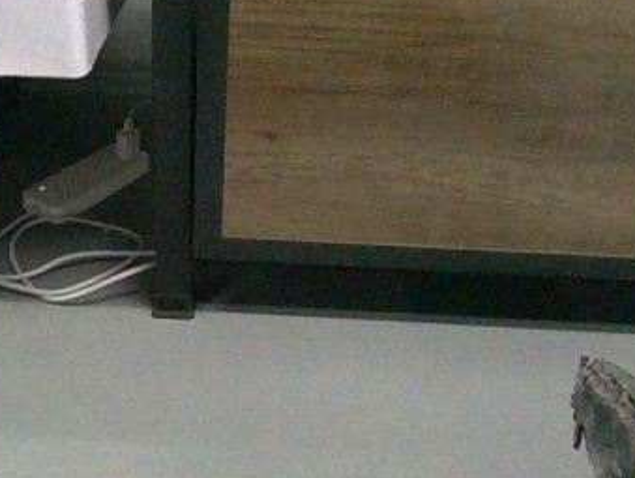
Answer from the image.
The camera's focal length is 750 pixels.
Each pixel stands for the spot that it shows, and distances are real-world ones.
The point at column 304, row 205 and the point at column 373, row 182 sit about 3.2 inches from each other.
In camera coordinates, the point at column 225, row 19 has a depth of 28.7 inches.
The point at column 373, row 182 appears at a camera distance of 33.5 inches.
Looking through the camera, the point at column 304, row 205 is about 33.8 inches away.
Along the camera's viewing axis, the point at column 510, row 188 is 34.0 inches out.
